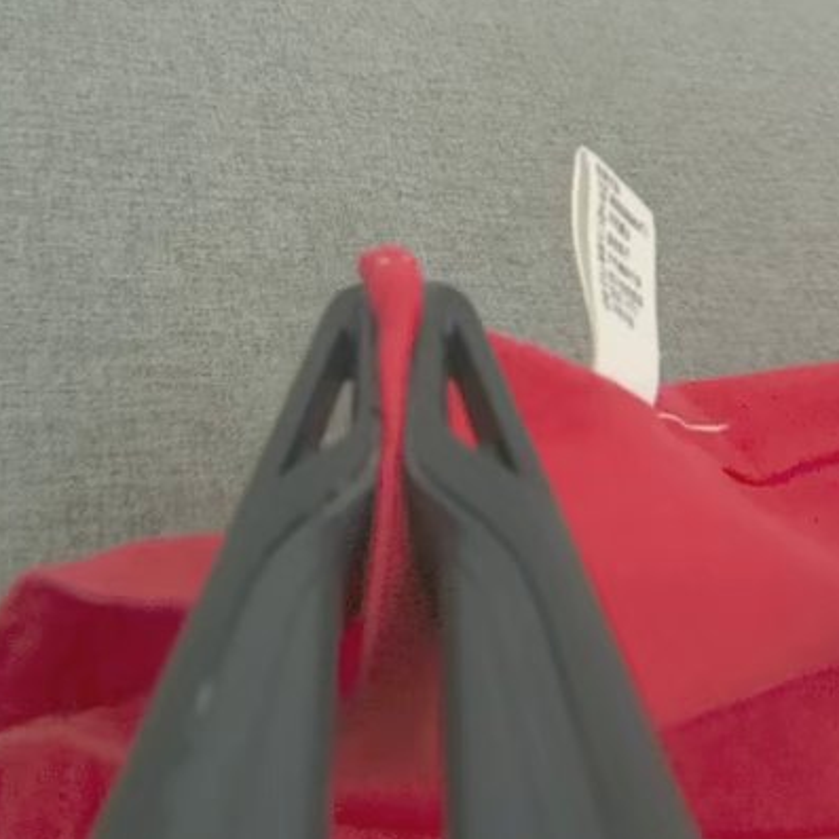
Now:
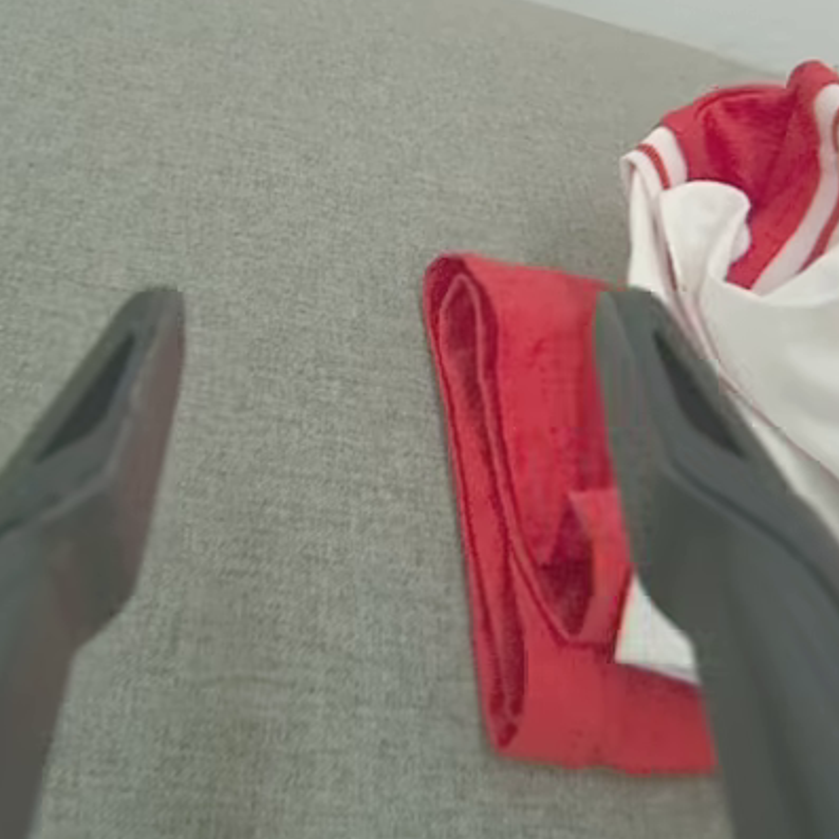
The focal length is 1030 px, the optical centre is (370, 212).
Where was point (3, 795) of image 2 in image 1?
on the gripper
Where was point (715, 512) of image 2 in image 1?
on the gripper
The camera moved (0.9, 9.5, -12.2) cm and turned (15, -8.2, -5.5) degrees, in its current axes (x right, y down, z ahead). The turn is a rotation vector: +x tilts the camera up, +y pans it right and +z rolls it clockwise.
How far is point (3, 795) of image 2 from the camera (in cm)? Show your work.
Same point in image 1: it moves with the camera, so can't triangulate
Depth ≈ 6.4 cm
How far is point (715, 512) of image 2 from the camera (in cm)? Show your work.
Same point in image 1: it moves with the camera, so can't triangulate
Depth ≈ 7.5 cm
